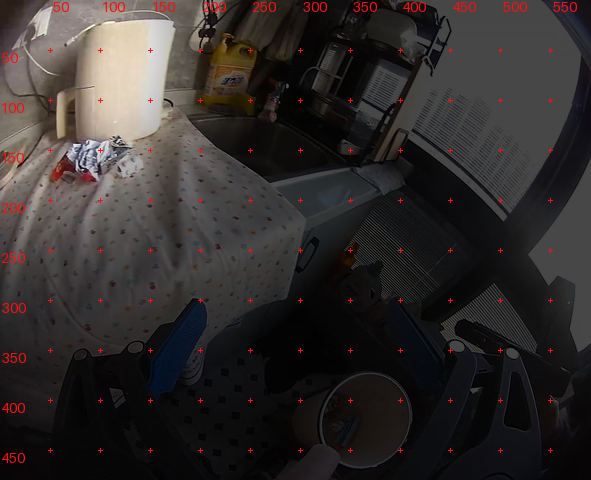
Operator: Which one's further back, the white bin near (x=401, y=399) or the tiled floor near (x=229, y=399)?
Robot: tiled floor
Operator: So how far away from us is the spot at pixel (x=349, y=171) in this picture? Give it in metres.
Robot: 0.538
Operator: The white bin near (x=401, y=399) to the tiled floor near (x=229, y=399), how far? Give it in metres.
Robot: 0.778
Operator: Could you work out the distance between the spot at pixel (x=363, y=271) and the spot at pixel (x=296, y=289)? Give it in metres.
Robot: 0.287
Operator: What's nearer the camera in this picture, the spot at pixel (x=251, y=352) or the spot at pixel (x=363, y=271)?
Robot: spot at pixel (x=363, y=271)
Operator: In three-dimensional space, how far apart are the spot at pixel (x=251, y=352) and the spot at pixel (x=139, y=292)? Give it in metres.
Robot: 0.986
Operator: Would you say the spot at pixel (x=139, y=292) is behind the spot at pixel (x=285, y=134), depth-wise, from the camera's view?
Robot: Nope
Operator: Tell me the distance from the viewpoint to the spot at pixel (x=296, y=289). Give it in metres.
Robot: 0.733
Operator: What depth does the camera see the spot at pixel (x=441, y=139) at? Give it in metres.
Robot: 0.593
